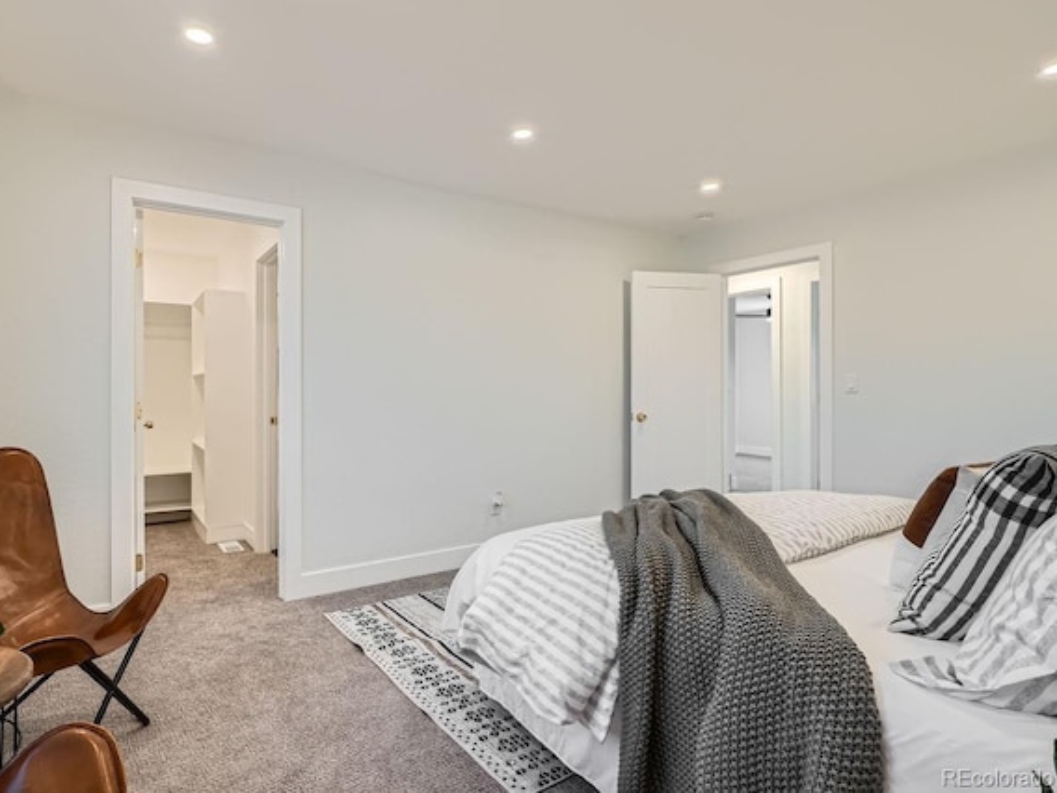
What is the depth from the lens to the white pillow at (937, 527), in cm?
162.6
